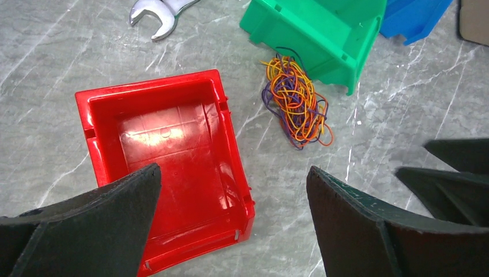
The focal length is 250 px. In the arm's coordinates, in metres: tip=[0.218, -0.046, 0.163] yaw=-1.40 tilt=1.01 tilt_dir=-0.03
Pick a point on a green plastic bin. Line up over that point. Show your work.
Green plastic bin: at (328, 29)
Spot straight below the gripper: (199, 165)
Offset right in the image ≈ 0.175 m
Offset up in the image ≈ 0.198 m
Image right, in the arm's axes = (cos(yaw), sin(yaw)) = (cos(-1.40), sin(-1.40)) = (0.170, -0.985)
Image up, in the arm's axes = (-sin(yaw), cos(yaw)) = (0.985, 0.170)
Move = offset right × image right + offset up × image up = 0.175 × (0.170, -0.985) + 0.198 × (0.985, 0.170) = (0.225, -0.139) m
Goal = tip + move = (0.218, -0.046) + (0.225, -0.139) = (0.443, -0.185) m
Distance to move = √(0.225² + (-0.139)²) = 0.264 m
Lined up already (within 0.02 m)? 0.264 ≥ 0.02, so no
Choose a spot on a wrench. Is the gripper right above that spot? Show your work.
Wrench: at (158, 11)
Spot straight below the gripper: (199, 165)
Offset right in the image ≈ -0.055 m
Offset up in the image ≈ 0.177 m
Image right, in the arm's axes = (cos(yaw), sin(yaw)) = (cos(-1.40), sin(-1.40)) = (0.170, -0.985)
Image up, in the arm's axes = (-sin(yaw), cos(yaw)) = (0.985, 0.170)
Move = offset right × image right + offset up × image up = -0.055 × (0.170, -0.985) + 0.177 × (0.985, 0.170) = (0.165, 0.084) m
Goal = tip + move = (0.218, -0.046) + (0.165, 0.084) = (0.383, 0.038) m
Distance to move = √(0.165² + 0.084²) = 0.185 m
Lined up (within 0.02 m)? 0.185 ≥ 0.02, so no
